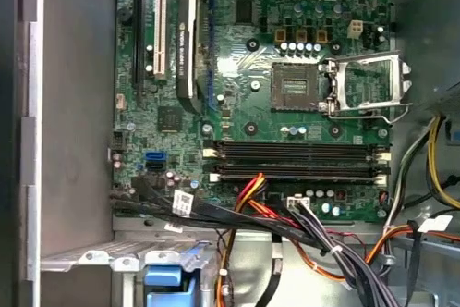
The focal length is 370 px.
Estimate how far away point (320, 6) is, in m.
0.322
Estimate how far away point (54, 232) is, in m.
0.220
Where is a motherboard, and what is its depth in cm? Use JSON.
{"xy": [248, 78], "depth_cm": 32.4}
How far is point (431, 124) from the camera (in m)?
0.320
